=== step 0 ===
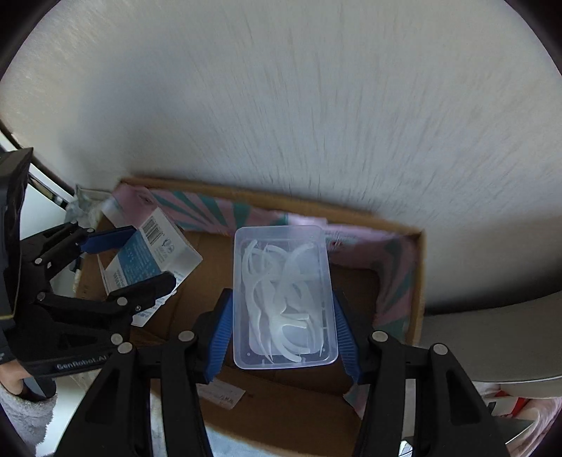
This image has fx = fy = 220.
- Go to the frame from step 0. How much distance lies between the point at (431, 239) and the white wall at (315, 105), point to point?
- From the point at (431, 239) to the white wall at (315, 105) it is 14.0 centimetres.
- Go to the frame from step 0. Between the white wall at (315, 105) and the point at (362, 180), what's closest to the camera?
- Checking the white wall at (315, 105) against the point at (362, 180), the one with less depth is the white wall at (315, 105).
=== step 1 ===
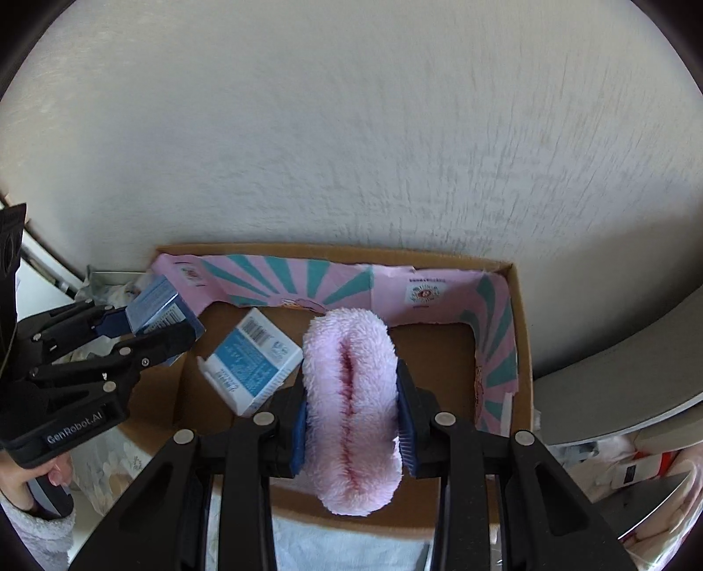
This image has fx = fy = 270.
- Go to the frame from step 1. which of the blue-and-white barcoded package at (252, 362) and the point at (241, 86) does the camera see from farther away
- As for the blue-and-white barcoded package at (252, 362) and the point at (241, 86), the farther away is the blue-and-white barcoded package at (252, 362).
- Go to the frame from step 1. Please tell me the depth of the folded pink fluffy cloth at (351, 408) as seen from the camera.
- The folded pink fluffy cloth at (351, 408) appears at a camera distance of 8.8 centimetres.
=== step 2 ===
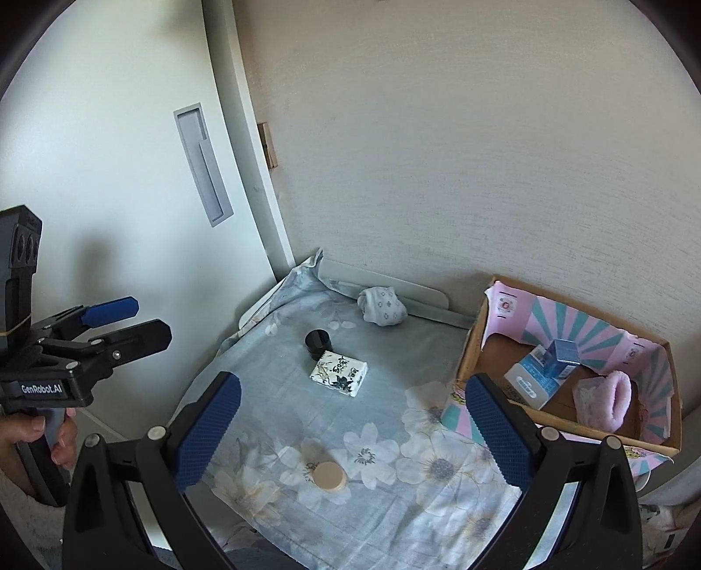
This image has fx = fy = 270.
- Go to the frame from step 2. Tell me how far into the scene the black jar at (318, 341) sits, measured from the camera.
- The black jar at (318, 341) lies at roughly 34.9 centimetres from the camera.
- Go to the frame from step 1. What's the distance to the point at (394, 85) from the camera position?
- The estimated depth of the point at (394, 85) from the camera is 8.3 centimetres.
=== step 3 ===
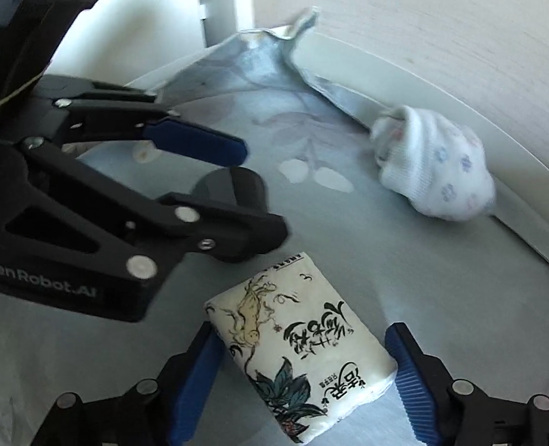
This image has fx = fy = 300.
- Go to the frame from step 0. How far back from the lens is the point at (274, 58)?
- The camera sees the point at (274, 58) at a depth of 6.0 centimetres.
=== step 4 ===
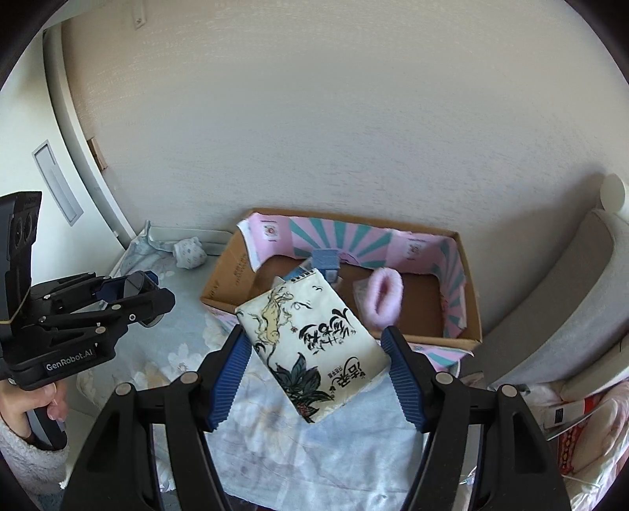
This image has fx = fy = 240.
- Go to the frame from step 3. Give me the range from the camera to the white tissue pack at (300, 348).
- From where the picture was taken, the white tissue pack at (300, 348) is about 8.6 centimetres away.
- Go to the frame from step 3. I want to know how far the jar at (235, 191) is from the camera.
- From the lens, the jar at (235, 191) is about 11.9 centimetres away.
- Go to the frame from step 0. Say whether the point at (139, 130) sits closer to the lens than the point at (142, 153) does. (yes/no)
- yes
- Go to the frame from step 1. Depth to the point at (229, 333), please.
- The camera is separated from the point at (229, 333) by 25.0 centimetres.
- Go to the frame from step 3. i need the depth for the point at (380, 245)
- From where the picture was taken, the point at (380, 245) is about 13.3 centimetres away.
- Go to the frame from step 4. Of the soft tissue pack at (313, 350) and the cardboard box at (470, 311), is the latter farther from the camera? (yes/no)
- yes
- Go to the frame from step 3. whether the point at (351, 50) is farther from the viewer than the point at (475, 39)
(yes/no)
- yes
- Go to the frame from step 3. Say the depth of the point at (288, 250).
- Looking through the camera, the point at (288, 250) is about 13.3 centimetres away.
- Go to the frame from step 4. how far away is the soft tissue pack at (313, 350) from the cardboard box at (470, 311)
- Taking depth into account, the cardboard box at (470, 311) and the soft tissue pack at (313, 350) are 20.7 centimetres apart.
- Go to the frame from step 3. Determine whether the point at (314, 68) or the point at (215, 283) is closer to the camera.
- When the point at (314, 68) and the point at (215, 283) are compared by distance to the camera, the closer is the point at (215, 283).
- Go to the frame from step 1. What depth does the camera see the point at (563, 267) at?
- The camera sees the point at (563, 267) at a depth of 15.8 centimetres.
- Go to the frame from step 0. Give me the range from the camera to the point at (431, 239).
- The point at (431, 239) has a depth from the camera of 14.4 centimetres.
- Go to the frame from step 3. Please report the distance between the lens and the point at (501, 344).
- From where the picture was taken, the point at (501, 344) is about 9.8 centimetres away.
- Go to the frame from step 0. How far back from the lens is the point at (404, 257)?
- The distance from the camera to the point at (404, 257) comes out to 12.8 centimetres.
